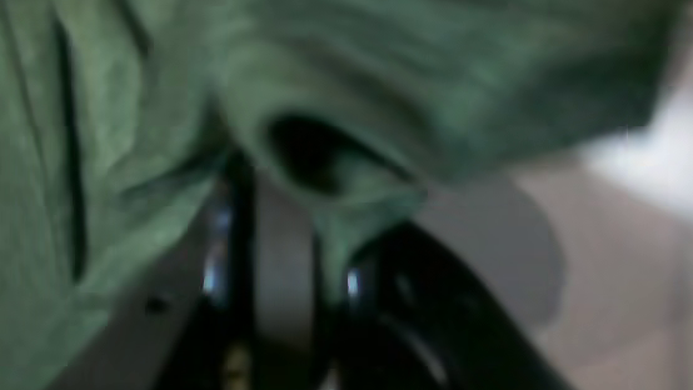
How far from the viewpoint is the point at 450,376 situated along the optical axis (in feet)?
0.239

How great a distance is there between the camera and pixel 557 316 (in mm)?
159

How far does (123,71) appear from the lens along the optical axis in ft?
0.634

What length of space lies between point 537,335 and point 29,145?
0.526 feet

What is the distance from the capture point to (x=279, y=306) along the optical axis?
0.090 meters

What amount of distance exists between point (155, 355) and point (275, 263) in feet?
0.073

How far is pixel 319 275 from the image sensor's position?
93 mm

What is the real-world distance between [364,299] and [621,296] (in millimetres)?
85

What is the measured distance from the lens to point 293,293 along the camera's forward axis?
90 mm

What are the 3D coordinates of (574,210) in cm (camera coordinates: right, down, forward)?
(5.0, 0.4, 15.5)

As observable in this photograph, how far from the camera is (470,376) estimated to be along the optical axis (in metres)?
0.072

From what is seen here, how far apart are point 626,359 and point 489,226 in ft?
0.138

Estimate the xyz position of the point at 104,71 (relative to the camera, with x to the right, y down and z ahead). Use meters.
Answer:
(-0.069, -0.035, 0.196)

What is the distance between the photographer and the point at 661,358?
151 millimetres

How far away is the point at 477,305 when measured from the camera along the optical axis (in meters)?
0.086

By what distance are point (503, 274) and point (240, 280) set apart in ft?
0.287

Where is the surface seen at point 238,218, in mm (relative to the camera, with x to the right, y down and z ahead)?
(-15, 3, 96)
